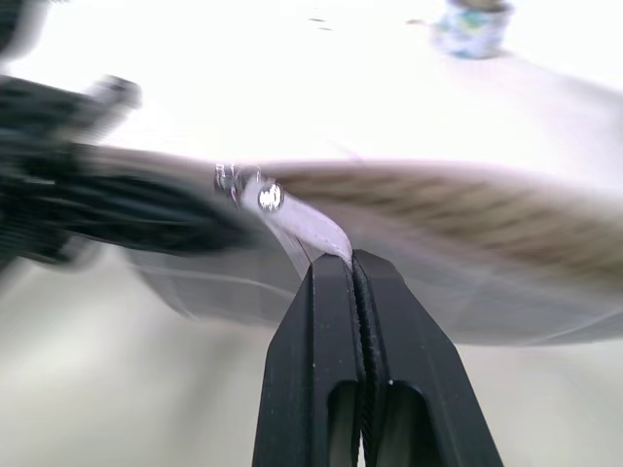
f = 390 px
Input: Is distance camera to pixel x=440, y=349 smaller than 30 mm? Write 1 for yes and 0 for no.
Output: 0
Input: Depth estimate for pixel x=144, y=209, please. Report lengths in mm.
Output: approximately 124 mm
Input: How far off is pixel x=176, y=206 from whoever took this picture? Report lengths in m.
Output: approximately 0.123 m
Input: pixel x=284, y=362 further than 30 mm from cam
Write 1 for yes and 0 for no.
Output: 1
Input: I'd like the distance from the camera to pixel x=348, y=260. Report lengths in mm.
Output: approximately 87 mm
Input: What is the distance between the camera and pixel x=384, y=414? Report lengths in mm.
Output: approximately 61 mm
